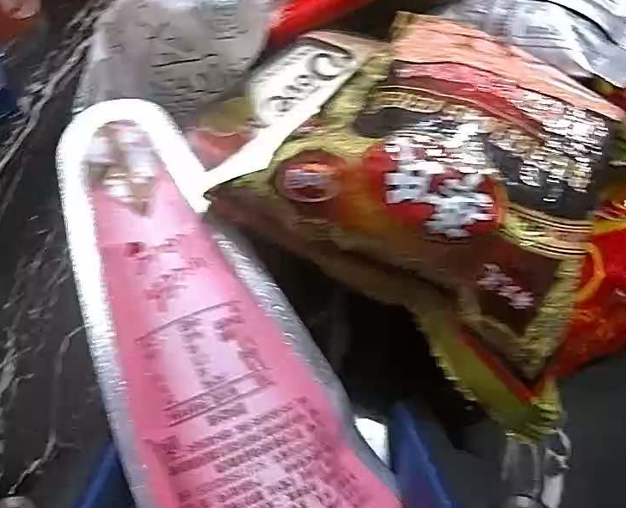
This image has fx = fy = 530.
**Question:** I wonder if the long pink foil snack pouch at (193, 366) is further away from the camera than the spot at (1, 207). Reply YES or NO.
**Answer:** NO

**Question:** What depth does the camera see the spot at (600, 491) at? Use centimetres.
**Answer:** The spot at (600, 491) sits about 11.2 centimetres away.

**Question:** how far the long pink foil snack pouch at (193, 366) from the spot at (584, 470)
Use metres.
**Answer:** Roughly 0.101 metres.

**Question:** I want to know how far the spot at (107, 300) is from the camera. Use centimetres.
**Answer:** Close to 10.3 centimetres.

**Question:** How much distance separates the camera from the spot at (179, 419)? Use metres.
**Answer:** The spot at (179, 419) sits about 0.097 metres away.

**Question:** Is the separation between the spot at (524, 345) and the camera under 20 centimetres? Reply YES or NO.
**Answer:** YES

